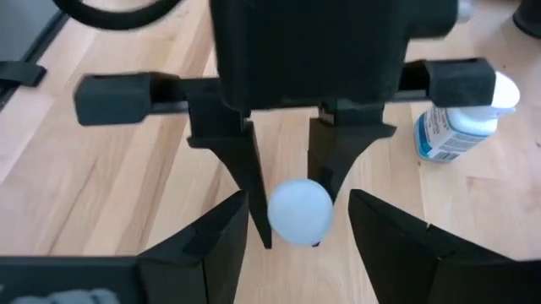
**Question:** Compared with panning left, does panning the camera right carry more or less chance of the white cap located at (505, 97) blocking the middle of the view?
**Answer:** more

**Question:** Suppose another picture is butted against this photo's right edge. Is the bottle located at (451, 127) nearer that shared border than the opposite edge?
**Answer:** yes

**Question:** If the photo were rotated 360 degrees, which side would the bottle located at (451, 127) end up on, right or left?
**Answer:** right

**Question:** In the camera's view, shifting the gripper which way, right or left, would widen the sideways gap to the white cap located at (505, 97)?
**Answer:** left

